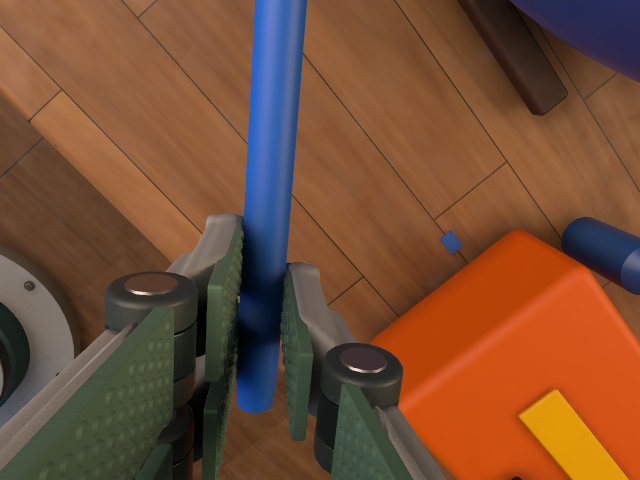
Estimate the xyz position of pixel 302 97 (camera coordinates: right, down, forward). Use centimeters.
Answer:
(-1.8, -14.3, 51.4)

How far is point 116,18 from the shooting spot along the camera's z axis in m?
0.478

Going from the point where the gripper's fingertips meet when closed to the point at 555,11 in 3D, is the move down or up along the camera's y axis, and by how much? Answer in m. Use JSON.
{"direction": "up", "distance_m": 0.193}

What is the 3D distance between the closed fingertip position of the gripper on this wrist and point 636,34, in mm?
338

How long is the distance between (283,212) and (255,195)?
0.011 meters

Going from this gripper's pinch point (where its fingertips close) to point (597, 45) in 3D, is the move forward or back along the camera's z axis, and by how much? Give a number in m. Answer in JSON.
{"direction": "forward", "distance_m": 0.209}

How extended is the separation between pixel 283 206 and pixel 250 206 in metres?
0.011

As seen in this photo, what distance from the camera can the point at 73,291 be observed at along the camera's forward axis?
1.295 m

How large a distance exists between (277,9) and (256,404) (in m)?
0.136

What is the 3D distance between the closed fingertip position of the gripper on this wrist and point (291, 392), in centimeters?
4.0

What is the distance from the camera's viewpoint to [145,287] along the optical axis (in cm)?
11.1

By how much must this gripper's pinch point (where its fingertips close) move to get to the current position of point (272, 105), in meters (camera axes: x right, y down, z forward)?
(0.005, -0.069, -0.014)

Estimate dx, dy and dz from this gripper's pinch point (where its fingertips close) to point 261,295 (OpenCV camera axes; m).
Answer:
(0.000, -0.007, 0.005)

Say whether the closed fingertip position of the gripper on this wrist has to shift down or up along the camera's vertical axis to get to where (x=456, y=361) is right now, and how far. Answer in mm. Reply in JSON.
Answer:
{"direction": "down", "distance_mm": 84}

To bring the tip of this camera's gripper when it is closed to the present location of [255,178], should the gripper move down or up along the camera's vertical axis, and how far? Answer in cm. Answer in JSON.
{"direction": "up", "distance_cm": 4.7}

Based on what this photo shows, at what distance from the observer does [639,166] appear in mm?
570

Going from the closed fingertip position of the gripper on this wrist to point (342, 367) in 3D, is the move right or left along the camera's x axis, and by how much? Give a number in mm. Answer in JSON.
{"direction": "right", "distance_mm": 25}

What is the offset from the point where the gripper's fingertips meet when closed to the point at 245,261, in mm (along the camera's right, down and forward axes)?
(-6, -19, 4)

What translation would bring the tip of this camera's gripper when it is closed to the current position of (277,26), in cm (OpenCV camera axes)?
(0.7, -9.0, -2.0)

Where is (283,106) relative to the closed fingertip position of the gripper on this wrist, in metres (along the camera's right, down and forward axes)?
(0.009, -0.068, -0.013)
